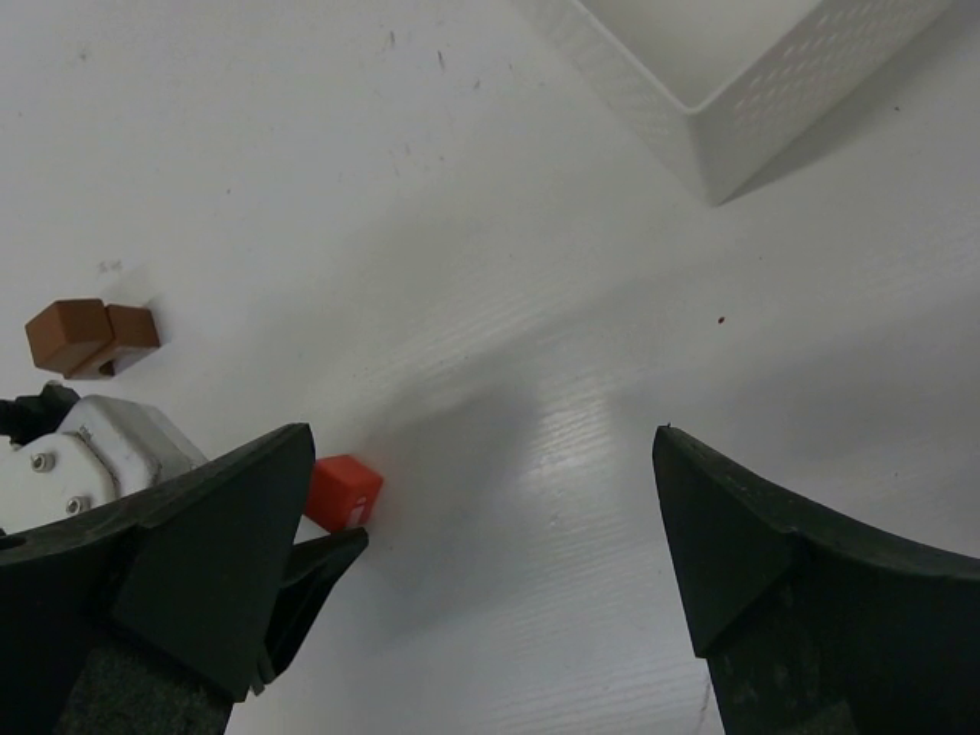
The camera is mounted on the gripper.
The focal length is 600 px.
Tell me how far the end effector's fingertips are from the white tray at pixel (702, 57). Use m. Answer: 0.224 meters.
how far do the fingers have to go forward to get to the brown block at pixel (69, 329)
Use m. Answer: 0.165 meters.
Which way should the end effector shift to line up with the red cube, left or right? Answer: Left.
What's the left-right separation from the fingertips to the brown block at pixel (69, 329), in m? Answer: Left by 0.259 meters.
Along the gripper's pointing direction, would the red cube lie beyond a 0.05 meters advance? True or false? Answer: True.
